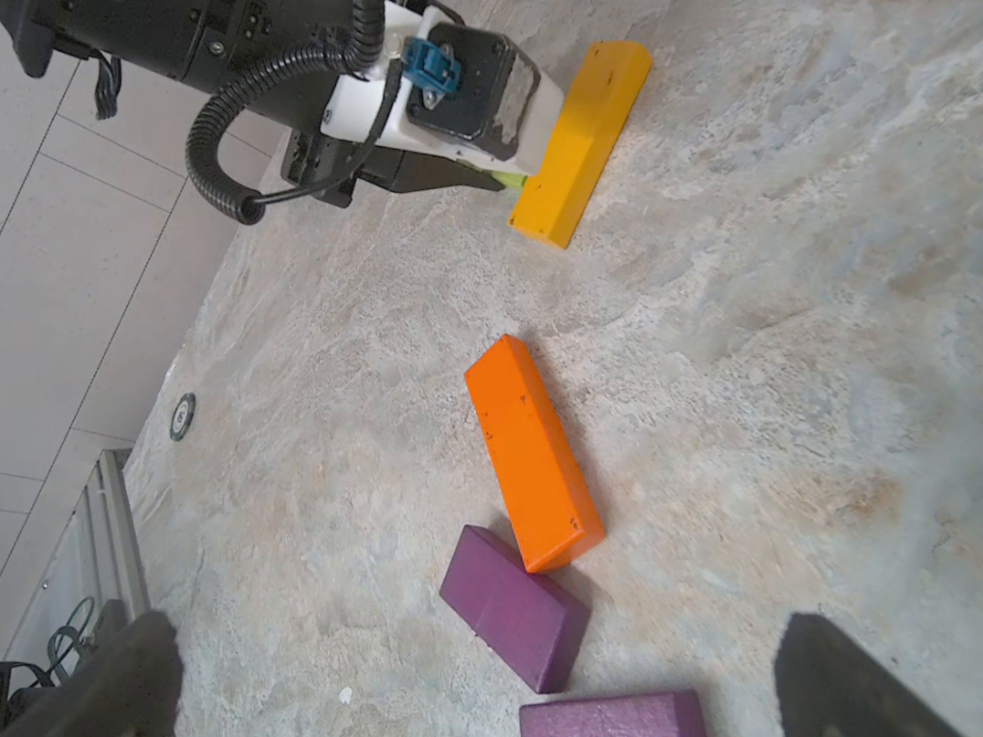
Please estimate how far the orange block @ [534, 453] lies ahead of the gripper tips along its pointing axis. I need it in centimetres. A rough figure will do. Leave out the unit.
13
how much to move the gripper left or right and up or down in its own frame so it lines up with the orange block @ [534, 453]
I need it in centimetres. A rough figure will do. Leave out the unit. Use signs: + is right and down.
(2, 8)
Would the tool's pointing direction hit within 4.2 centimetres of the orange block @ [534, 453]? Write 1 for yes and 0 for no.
0
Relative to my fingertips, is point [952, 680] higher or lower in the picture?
lower
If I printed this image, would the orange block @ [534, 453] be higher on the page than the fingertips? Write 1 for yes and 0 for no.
1
